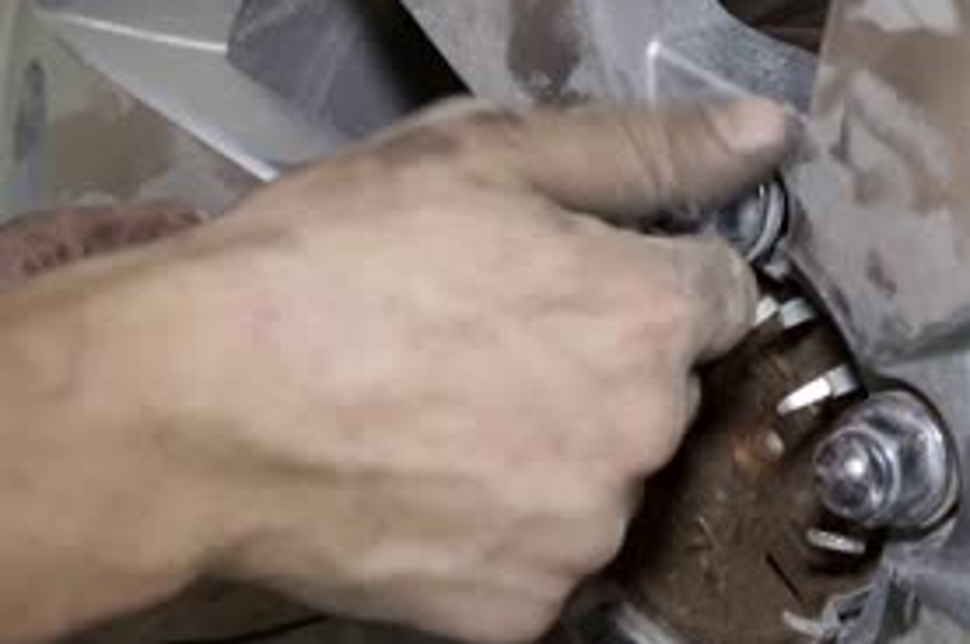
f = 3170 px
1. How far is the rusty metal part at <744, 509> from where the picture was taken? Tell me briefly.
I'd say 27.8 inches.
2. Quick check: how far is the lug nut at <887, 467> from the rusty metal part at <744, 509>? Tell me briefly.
They're about 2.9 inches apart.
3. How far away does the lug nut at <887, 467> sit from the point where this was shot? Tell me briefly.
It's 25.2 inches away.
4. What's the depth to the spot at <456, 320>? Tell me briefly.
23.6 inches from the camera.
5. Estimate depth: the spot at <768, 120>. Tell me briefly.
The spot at <768, 120> sits about 24.9 inches away.
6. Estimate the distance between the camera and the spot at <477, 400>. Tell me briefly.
Depth: 23.8 inches.
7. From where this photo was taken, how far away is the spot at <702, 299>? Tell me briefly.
The depth is 24.6 inches.
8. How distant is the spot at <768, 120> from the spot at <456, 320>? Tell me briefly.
It's about 3.2 inches.
